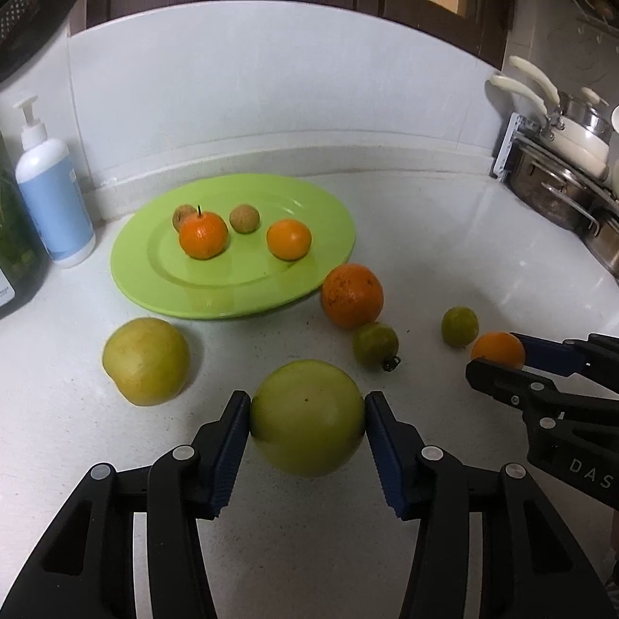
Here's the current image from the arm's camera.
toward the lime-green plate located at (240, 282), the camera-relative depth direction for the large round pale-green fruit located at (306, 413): farther
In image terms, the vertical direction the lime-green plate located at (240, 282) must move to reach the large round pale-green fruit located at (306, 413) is down.
